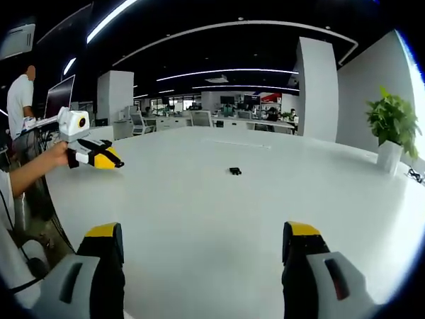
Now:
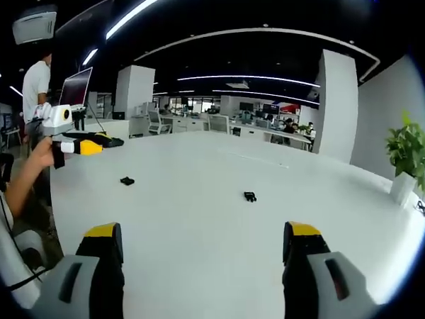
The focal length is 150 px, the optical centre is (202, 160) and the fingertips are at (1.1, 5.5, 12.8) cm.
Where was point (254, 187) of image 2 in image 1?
[239, 165]
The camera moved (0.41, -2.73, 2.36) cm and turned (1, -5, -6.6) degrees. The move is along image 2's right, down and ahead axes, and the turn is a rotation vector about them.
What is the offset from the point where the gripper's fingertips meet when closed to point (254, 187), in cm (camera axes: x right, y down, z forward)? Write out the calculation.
In image 1: (239, 165)
Lens distortion: too large to triangulate
Depth by eye ≈ 33.1 cm
Right of the camera ≈ 12.1 cm
Down from the camera ≈ 6.3 cm
From the fingertips = (right, down, depth) - fingertips = (12.1, 6.3, 33.1) - (1.1, 5.5, 12.8) = (11.0, 0.8, 20.3) cm
Is that point where the fingertips would close? no
